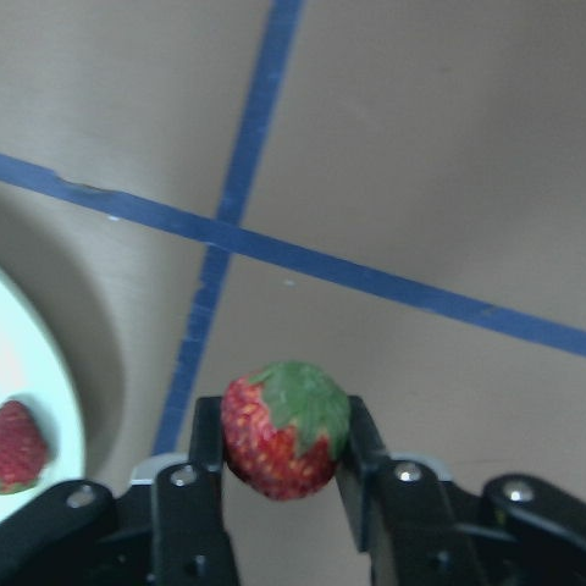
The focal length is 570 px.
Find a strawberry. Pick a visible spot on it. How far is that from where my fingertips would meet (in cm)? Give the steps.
Where the fingertips would meet: pixel (280, 430), depth ≈ 15.9 cm
Strawberry: pixel (285, 414), depth ≈ 12.8 cm
Forward = object depth - fingertip depth = 12.8 - 15.9 = -3.1 cm
Right of the fingertips ≈ -0.1 cm
Down from the fingertips ≈ -1.1 cm
Straight-line distance = sqrt(forward^2 + right^2 + down^2) = sqrt((-3.1)^2 + (-0.1)^2 + (-1.1)^2) = 3.3 cm
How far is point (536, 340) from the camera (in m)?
0.211
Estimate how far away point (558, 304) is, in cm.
20.6
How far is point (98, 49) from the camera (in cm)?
18.6
